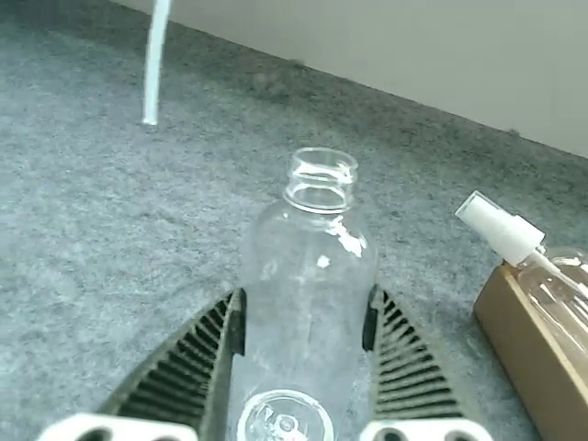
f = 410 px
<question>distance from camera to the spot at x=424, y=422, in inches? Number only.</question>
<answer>2.9</answer>
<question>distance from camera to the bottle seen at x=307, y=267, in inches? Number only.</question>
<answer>4.8</answer>
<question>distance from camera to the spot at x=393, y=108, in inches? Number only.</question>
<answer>17.0</answer>
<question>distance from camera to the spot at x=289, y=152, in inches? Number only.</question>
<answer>14.0</answer>
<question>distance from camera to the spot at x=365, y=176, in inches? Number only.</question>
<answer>13.4</answer>
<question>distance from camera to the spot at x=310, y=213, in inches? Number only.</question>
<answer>4.7</answer>
